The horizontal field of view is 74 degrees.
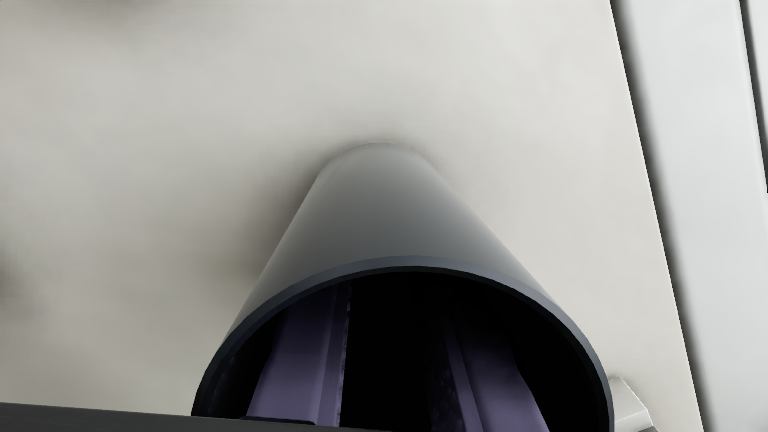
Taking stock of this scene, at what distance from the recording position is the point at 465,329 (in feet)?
0.42

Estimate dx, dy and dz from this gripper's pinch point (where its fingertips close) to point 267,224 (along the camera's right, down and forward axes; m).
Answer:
(-0.060, -0.010, 0.056)

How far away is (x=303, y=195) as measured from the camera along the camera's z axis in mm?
260

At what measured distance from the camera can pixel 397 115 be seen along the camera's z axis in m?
0.25

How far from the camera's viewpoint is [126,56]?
238mm

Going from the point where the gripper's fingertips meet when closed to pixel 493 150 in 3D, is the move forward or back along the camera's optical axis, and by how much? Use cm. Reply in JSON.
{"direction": "forward", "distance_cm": 5.0}

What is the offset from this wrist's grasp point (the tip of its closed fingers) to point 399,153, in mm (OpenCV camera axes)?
(7, -41, 13)

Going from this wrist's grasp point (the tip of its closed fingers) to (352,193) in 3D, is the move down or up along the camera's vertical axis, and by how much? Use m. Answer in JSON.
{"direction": "up", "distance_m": 0.021}

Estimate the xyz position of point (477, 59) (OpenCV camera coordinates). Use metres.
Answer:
(0.045, -0.075, 0.244)

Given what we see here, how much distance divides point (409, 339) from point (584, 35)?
164 mm

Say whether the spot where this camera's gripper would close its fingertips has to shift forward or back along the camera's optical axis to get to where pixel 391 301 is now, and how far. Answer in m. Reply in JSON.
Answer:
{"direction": "forward", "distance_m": 0.033}

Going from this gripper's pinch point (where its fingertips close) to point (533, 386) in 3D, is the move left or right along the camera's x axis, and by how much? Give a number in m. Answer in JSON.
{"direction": "right", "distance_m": 0.040}

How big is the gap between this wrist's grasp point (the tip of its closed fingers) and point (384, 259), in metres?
0.12

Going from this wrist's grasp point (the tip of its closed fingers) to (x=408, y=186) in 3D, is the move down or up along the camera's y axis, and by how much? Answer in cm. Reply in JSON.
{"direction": "up", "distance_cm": 2.3}

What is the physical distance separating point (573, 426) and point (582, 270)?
0.18 metres

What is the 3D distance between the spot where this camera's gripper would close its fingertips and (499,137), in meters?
0.09

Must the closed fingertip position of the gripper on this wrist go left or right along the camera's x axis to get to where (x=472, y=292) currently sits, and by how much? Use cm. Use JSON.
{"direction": "right", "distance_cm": 2.6}

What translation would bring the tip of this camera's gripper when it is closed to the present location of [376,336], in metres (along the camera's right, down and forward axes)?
(-0.003, 0.036, 0.005)

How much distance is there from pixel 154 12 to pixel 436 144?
0.472 ft

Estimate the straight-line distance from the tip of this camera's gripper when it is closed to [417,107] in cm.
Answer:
8.1
